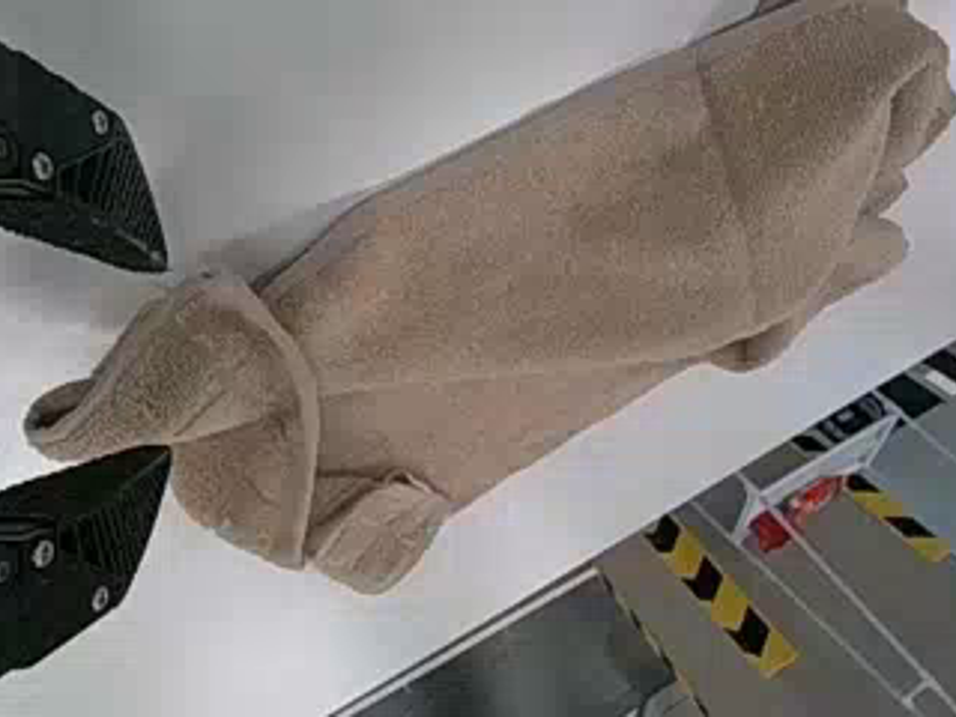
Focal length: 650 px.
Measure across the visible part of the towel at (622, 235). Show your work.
Physical span ≈ 36.3 cm
Edge pixels: (180, 498), (943, 45)
Span in the image = √((943 − 180)² + (498 − 45)²) = 887 px
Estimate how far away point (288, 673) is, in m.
0.48
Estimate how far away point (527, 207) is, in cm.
28.4
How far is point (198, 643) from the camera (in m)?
0.41
